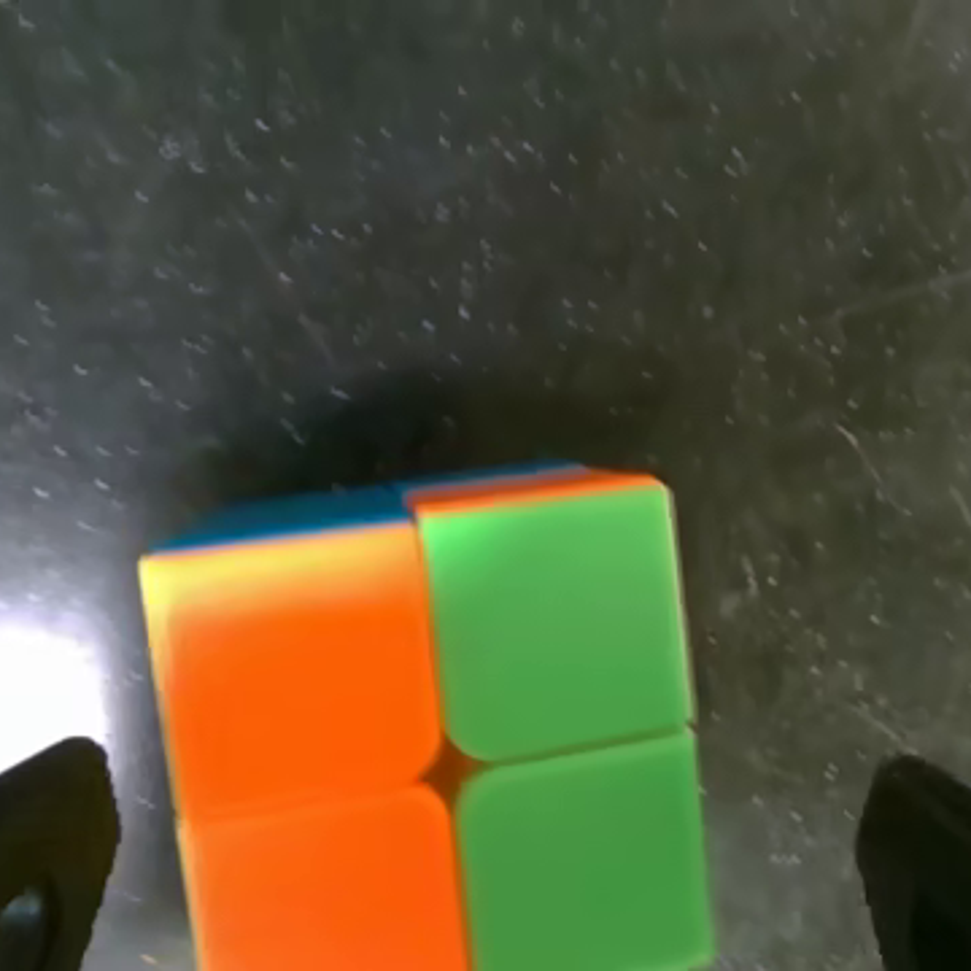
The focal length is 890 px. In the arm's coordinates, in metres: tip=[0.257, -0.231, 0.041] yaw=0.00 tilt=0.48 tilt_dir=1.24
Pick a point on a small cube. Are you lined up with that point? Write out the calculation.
Small cube: pixel (427, 716)
Where the gripper would land: (491, 765)
Error right in the image ≈ -0.008 m
Error up in the image ≈ 0.008 m
Image right, in the arm's axes = (cos(yaw), sin(yaw)) = (cos(0.00), sin(0.00)) = (1.000, 0.000)
Image up, in the arm's axes = (-sin(yaw), cos(yaw)) = (0.000, 1.000)
Move = error right * image right + error up * image up = -0.008 * (1.000, 0.000) + 0.008 * (0.000, 1.000) = (-0.008, 0.008) m
Target = tip + move = (0.257, -0.231) + (-0.008, 0.008) = (0.249, -0.223) m
Length of the move = sqrt((-0.008)^2 + 0.008^2) = 0.011 m
Lined up (within 0.02 m)? 0.011 < 0.02, so yes
